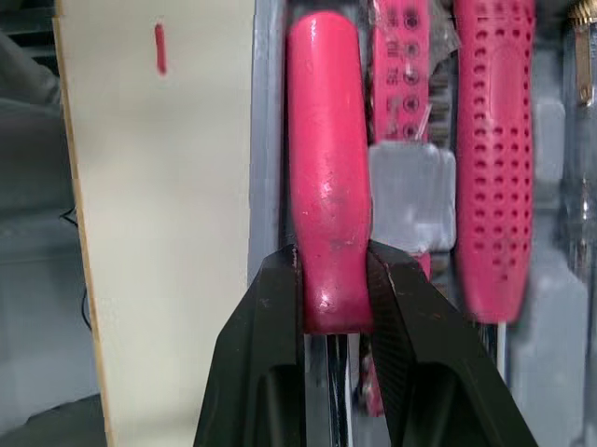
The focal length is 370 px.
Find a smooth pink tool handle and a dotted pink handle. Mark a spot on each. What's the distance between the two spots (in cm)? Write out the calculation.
Smooth pink tool handle: at (324, 186), depth ≈ 9.2 cm
Dotted pink handle: at (492, 141), depth ≈ 10.6 cm
Offset in the image plane ≈ 5.2 cm
Depth offset = 10.6 - 9.2 = 1.4 cm
Straight-line distance = √(offset in the image plane² + depth offset²) = √(5.2² + 1.4²) = 5.4 cm
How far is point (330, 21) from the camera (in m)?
0.102
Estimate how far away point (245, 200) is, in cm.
12.5
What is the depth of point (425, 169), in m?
0.107
